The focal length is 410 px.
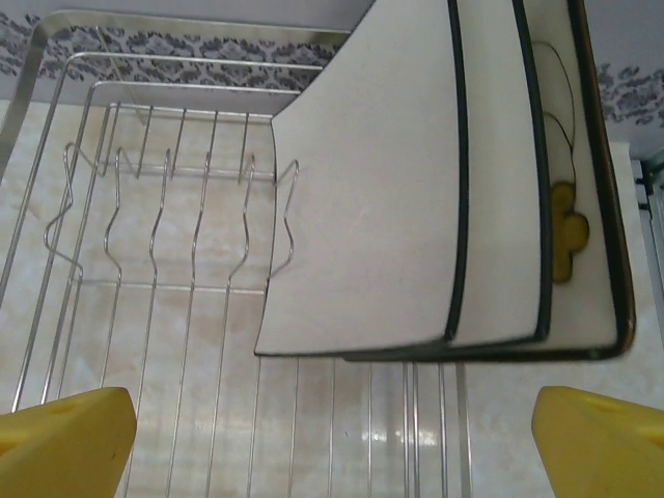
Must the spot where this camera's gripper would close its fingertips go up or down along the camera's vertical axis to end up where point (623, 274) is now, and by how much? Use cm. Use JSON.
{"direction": "up", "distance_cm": 2.7}

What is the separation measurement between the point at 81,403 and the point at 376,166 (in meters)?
0.175

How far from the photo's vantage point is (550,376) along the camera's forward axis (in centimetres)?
36.0

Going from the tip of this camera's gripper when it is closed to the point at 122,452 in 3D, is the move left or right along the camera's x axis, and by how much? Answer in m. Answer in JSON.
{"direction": "left", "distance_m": 0.047}

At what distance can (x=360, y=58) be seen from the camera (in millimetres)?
253

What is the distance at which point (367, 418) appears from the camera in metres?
0.341

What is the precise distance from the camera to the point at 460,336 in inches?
7.04

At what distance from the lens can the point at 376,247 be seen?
20.9cm

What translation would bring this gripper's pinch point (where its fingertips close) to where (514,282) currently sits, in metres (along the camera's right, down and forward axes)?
(0.068, -0.024, 0.060)

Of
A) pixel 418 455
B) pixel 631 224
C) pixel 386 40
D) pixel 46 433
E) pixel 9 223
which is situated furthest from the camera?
pixel 631 224

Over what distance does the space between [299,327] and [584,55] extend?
0.696 feet

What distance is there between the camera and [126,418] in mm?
90

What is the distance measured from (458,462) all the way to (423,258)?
246 mm

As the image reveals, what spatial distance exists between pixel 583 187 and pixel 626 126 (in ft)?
1.024

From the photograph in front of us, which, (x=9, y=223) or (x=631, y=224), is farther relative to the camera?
(x=631, y=224)

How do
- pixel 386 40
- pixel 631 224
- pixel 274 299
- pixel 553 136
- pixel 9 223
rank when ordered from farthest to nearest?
1. pixel 631 224
2. pixel 9 223
3. pixel 274 299
4. pixel 386 40
5. pixel 553 136

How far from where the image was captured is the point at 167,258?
0.368m

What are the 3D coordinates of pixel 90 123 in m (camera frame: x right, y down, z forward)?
(-0.239, -0.128, 0.400)

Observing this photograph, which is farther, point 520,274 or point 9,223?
point 9,223

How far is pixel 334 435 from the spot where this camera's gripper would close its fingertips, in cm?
26.9

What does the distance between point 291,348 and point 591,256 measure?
18.4 cm

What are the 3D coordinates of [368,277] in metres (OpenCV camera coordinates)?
(0.019, 0.012, 0.210)

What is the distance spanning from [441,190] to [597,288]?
2.89 inches

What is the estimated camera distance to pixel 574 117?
17.9 centimetres

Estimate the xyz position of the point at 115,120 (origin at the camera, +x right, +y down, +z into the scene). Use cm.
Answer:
(-21.2, -13.0, 39.5)

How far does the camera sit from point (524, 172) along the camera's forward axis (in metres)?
0.161

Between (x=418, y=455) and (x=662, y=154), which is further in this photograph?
(x=662, y=154)
